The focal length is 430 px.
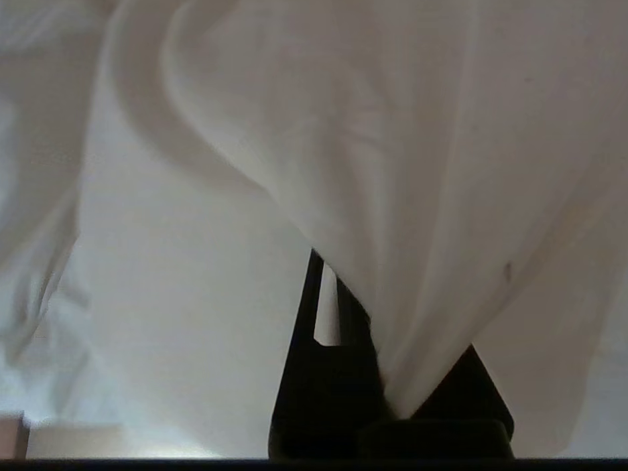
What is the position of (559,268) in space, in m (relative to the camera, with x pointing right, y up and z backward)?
(0.219, -0.029, -0.374)

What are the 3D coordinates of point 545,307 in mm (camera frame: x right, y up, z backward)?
(209, -65, -380)

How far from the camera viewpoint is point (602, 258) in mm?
361

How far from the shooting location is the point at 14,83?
0.59m

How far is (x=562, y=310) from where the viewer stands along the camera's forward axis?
0.37m

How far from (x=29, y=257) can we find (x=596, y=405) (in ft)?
2.21

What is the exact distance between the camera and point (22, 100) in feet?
1.92

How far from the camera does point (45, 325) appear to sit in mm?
568

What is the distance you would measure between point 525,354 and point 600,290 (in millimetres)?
86

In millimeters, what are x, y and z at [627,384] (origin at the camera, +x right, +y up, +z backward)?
(256, -121, -338)

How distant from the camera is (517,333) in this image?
0.39 metres

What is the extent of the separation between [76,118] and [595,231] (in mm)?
655

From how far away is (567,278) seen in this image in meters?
0.37

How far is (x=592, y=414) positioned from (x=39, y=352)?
2.007ft

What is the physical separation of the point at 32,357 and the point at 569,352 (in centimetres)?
60.4

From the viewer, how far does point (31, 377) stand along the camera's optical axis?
1.781 feet

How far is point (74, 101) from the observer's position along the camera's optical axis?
0.63 meters

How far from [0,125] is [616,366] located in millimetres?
738
